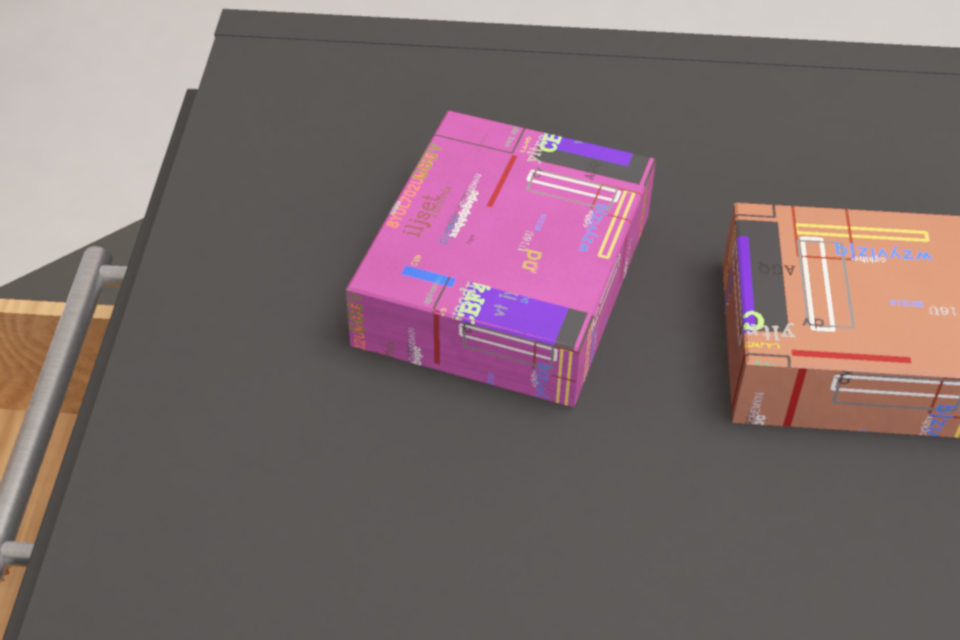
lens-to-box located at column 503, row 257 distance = 0.42 metres
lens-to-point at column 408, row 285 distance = 0.41 metres
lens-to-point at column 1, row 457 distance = 0.67 metres
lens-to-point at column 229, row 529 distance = 0.38 metres
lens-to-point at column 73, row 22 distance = 2.29 metres
